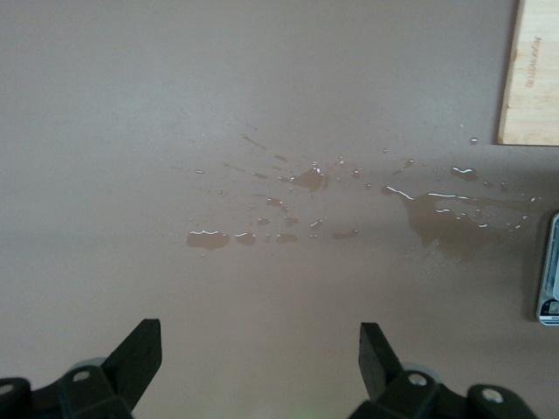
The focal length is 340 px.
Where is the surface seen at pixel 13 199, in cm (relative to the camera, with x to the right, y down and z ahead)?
(-45.5, -2.3, 56.8)

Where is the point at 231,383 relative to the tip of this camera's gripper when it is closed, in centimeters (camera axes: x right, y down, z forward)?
(-8.7, 26.1, 47.5)

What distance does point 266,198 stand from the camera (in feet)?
1.842

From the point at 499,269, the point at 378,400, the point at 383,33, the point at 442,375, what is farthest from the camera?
the point at 442,375

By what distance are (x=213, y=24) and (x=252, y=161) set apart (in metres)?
0.213

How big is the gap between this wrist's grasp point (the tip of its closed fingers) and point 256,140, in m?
0.418

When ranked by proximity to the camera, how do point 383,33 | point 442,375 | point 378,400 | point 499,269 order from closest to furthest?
point 378,400
point 383,33
point 499,269
point 442,375

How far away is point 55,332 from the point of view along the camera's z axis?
24.44 inches

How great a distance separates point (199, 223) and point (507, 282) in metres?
0.545

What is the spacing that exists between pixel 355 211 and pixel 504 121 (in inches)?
10.43

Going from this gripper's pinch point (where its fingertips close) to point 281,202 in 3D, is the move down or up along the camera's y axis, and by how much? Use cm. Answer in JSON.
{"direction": "up", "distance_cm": 8.1}

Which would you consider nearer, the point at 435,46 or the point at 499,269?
the point at 435,46

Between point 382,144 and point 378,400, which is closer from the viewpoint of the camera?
point 378,400

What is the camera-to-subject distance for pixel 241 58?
1.689 feet

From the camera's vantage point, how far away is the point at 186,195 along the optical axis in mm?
562

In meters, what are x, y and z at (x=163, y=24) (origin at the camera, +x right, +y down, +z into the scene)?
(-0.178, -0.285, 0.505)

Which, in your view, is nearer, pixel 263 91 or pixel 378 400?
pixel 378 400

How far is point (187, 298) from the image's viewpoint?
603 mm

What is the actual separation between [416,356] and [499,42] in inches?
21.29

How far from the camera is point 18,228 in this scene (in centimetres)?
57.8

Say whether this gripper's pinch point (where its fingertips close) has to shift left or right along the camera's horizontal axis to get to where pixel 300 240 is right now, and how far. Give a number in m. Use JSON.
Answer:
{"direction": "right", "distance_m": 0.042}

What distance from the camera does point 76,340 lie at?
0.624 m

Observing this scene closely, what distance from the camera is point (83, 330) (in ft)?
2.032

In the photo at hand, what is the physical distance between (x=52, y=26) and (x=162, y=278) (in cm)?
42.8

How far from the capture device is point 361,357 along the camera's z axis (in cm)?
15.2

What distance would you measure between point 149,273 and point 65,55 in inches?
14.65

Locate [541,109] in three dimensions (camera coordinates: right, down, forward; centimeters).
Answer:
(39.4, -15.8, 51.1)
